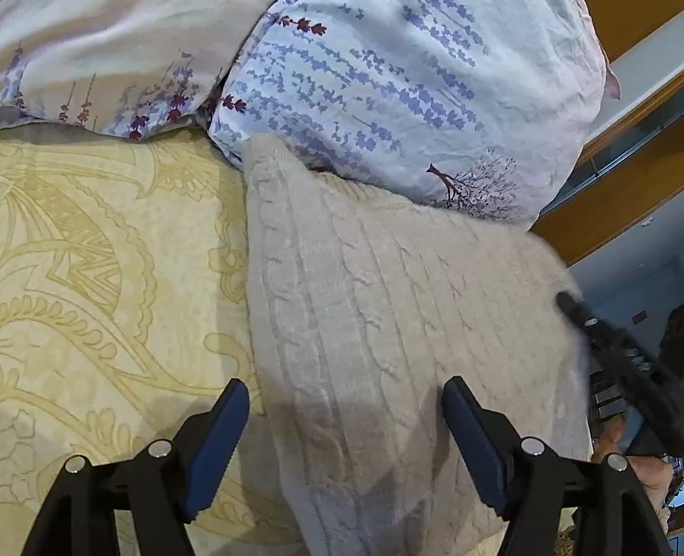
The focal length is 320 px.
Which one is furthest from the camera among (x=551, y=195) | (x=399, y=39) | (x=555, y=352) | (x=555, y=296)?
(x=551, y=195)

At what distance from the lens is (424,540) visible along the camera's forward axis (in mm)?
96

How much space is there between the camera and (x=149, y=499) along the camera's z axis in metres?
0.050

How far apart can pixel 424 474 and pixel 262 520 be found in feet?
0.232

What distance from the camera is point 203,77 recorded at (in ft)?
0.521

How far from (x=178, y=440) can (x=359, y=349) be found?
0.243 ft

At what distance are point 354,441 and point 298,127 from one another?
6.82 inches

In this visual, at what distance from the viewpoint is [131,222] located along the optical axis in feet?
0.442

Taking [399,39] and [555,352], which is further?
[555,352]

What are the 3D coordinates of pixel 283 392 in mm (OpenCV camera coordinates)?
(-22, 43, 114)

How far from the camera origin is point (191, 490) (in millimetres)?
60

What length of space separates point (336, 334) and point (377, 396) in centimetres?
2.9

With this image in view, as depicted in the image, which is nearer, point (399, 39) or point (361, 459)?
point (361, 459)

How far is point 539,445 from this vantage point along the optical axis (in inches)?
2.62

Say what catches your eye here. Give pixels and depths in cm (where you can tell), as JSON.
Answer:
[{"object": "yellow patterned bedspread", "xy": [61, 300]}, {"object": "floral pillow", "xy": [401, 76], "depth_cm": 17.9}]

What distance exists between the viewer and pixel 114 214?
130mm

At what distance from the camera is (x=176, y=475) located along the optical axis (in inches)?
2.49

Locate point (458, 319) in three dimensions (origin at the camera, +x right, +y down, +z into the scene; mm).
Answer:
(61, 21, 160)
